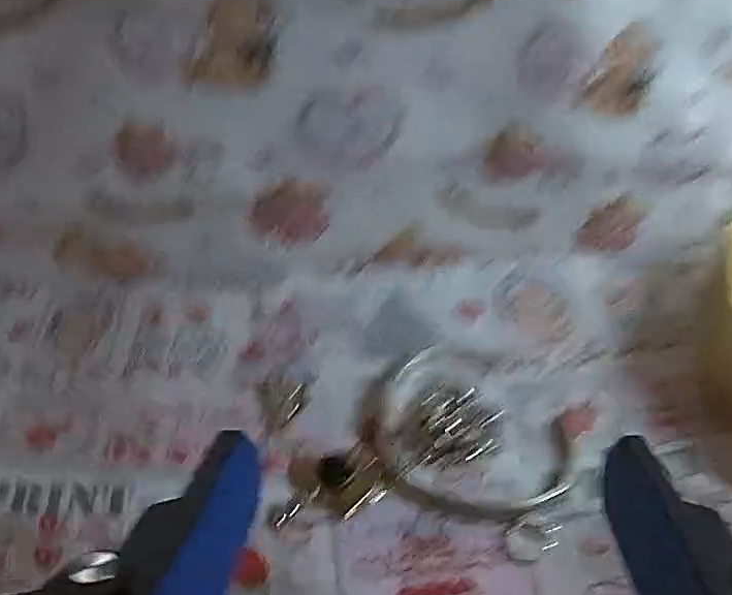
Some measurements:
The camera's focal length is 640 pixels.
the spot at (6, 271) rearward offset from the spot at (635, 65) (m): 0.037
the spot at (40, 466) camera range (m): 0.178
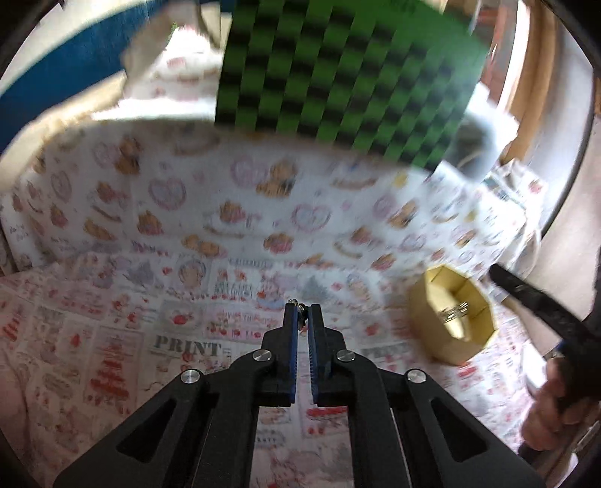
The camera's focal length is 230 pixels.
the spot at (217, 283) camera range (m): 0.205
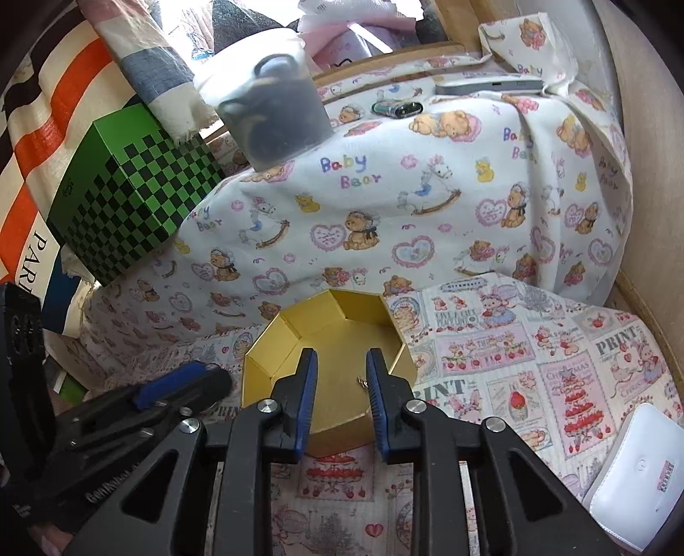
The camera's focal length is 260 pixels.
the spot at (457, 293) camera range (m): 0.214
